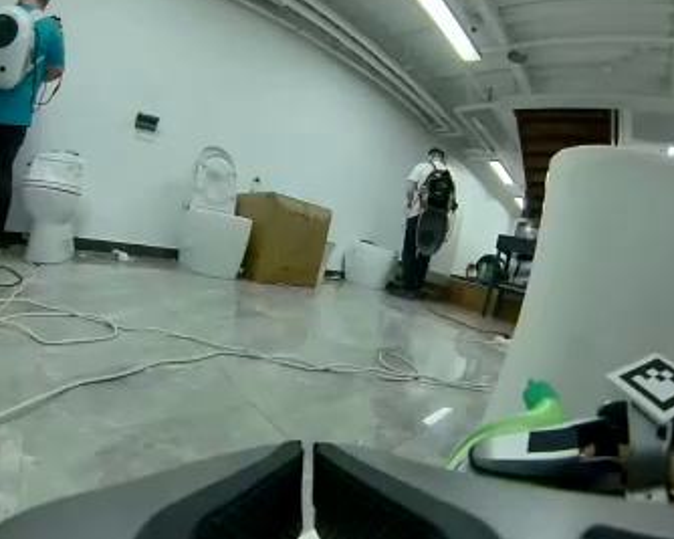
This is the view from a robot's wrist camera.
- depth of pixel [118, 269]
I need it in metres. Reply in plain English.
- It's roughly 1.52 meters from the lens.
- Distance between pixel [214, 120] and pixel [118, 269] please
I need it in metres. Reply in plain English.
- roughly 1.65 meters
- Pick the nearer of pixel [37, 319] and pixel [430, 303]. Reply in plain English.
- Closer: pixel [37, 319]
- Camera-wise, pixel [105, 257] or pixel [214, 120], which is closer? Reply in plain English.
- Pixel [105, 257] sits closer.
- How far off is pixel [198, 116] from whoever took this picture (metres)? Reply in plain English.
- Roughly 2.36 meters from the viewpoint.
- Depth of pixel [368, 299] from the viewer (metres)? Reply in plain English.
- The camera is 2.54 meters from pixel [368, 299].
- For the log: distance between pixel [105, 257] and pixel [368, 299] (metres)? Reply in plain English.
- ~2.06 meters
